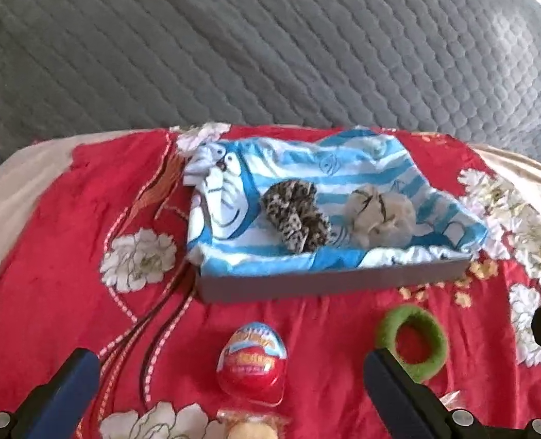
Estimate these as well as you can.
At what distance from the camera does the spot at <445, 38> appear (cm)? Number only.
60.6

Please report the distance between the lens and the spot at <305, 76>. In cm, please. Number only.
62.0

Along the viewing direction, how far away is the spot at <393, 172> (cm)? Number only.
44.8

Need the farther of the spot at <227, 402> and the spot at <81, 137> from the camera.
spot at <81, 137>

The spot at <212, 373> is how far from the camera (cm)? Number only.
23.3

